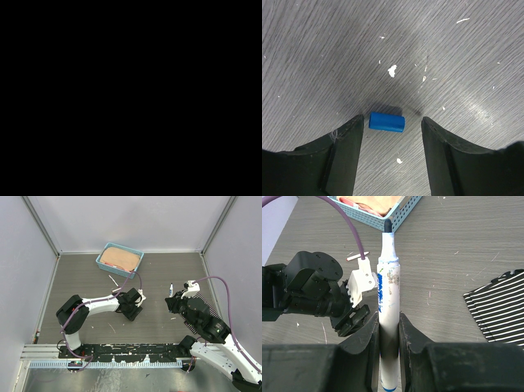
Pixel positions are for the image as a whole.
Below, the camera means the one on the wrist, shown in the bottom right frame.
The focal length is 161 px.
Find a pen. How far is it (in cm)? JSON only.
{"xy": [388, 277], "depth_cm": 9.9}
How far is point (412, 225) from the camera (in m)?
0.509
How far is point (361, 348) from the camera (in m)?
0.069
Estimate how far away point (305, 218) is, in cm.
71.1
